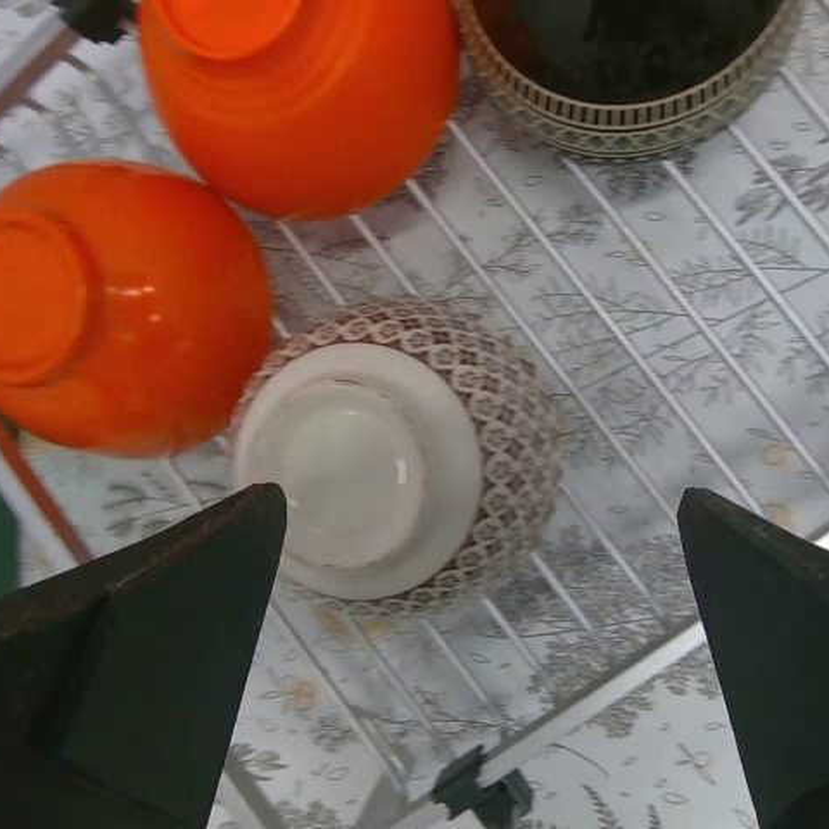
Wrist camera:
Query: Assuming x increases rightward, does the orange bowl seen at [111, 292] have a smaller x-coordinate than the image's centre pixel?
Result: Yes.
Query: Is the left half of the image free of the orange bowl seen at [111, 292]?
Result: No.
